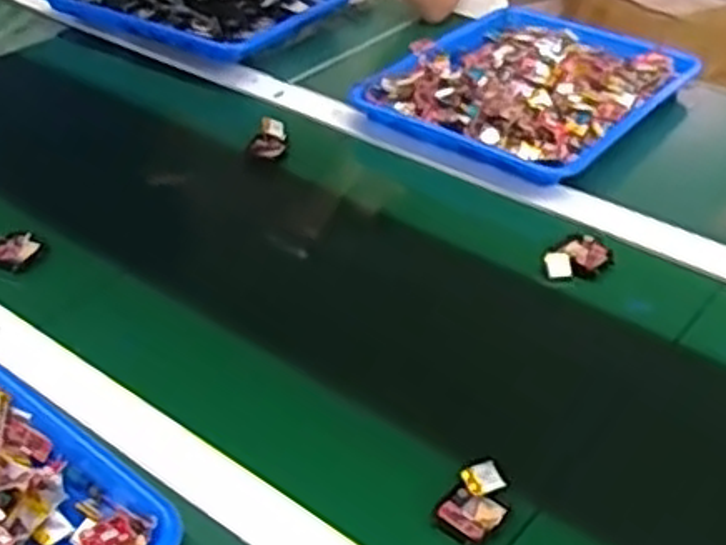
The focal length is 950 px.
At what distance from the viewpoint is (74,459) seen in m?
0.580

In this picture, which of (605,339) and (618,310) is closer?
(618,310)

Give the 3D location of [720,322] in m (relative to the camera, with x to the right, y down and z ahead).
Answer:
(0.267, 0.038, 0.748)

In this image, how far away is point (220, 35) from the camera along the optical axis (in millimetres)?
1031

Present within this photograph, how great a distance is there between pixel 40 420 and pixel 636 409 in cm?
92.5

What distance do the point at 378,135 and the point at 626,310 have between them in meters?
0.301

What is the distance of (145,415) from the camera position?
73.5cm

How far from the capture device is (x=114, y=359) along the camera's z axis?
70.1cm

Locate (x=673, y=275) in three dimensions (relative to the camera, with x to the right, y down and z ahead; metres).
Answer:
(0.243, 0.003, 0.783)

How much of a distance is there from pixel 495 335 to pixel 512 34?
47.9cm

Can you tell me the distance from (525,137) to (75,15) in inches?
22.91

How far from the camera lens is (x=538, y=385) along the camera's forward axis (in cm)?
139.6

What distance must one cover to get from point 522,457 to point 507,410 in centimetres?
7.1

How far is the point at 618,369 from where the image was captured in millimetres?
1331

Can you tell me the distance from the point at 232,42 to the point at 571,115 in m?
0.363

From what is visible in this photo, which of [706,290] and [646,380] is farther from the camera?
[646,380]

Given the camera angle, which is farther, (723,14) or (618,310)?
(723,14)

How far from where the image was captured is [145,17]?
105.7 centimetres

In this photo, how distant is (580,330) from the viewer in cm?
135.0

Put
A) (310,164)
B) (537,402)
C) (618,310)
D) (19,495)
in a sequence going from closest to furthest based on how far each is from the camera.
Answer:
(19,495) → (618,310) → (310,164) → (537,402)

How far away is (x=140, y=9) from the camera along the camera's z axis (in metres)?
1.063

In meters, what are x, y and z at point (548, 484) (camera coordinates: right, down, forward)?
(0.264, 0.304, 1.387)

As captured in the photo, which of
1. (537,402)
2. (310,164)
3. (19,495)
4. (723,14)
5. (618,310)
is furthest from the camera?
(723,14)
